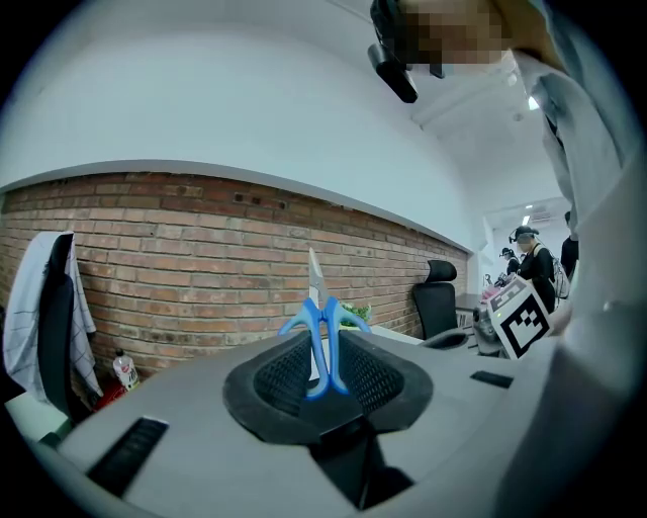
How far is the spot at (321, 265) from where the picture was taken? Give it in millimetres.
about 767 millimetres
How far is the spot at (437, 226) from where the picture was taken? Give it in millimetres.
about 1192 millimetres
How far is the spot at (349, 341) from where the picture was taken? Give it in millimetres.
about 94 millimetres
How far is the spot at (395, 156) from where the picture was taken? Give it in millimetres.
about 938 millimetres
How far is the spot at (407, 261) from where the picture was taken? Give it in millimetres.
about 1141 millimetres
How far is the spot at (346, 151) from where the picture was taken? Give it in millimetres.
about 710 millimetres
